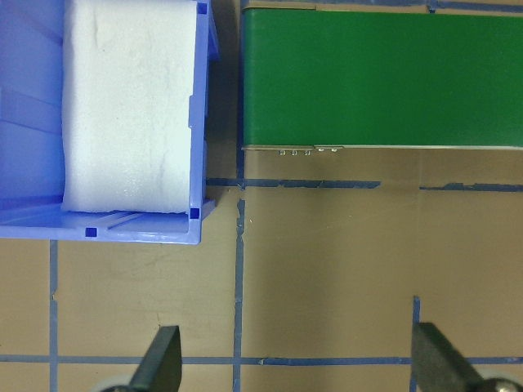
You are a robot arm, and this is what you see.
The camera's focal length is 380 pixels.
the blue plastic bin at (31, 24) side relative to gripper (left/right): Left
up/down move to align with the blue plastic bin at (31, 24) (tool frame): Up: 20.9cm
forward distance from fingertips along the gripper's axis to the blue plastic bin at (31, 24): 25.2cm
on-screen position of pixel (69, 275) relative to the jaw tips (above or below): Above
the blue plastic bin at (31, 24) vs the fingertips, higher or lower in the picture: Higher
